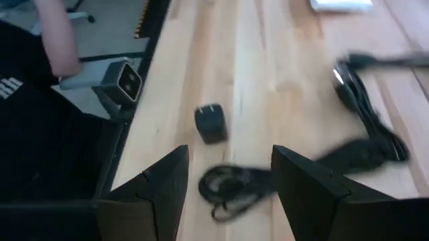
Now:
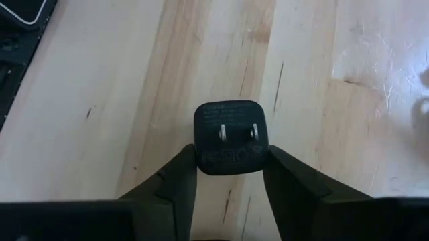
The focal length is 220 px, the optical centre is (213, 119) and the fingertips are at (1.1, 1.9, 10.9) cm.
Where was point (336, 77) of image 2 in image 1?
[272, 91]
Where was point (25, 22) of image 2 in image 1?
[133, 101]
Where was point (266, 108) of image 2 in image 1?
[235, 113]
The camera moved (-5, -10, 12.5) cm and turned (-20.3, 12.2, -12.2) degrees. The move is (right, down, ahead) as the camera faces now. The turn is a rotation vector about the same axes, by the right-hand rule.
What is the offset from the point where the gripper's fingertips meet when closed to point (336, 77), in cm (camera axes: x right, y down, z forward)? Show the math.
In image 1: (272, 91)
Lens distortion: small
Without the rotation = (272, 91) rotated by (20.3, -12.2, 12.2) degrees = (241, 17)
Disparity in x = 241 − 336 = -95 px
Pixels from centre = 241 − 213 = 28 px
Depth = (focal length × move right − pixels from centre × move ahead) ÷ disparity = (220 × (-5) − 28 × 12.5) ÷ (-95) = (-1100 − 350) ÷ (-95) = -1450 ÷ (-95) = 15.3 cm
Right of the camera ≈ 8.7 cm
Down from the camera ≈ -3.0 cm
From the fingertips = (right, down, depth) − fingertips = (8.7, -3.0, 15.3) − (1.1, 1.9, 10.9) = (7.6, -4.9, 4.4) cm
Between the fingers? no
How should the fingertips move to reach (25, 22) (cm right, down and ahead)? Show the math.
In image 1: (133, 101)
Lens distortion: small
Without the rotation = (133, 101) rotated by (20.3, -12.2, 12.2) degrees = (77, -18)
Disparity in x = 77 − 25 = 52 px
Pixels from centre = 77 − 213 = -136 px
Depth = (focal length × move right − pixels from centre × move ahead) ÷ disparity = (220 × (-5) − (-136) × 12.5) ÷ 52 = (-1100 − (-1700)) ÷ 52 = 600 ÷ 52 = 11.5 cm
Right of the camera ≈ -10.0 cm
Down from the camera ≈ -5.2 cm
From the fingertips = (right, down, depth) − fingertips = (-10.0, -5.2, 11.5) − (1.1, 1.9, 10.9) = (-11.1, -7.1, 0.6) cm
Between the fingers? no
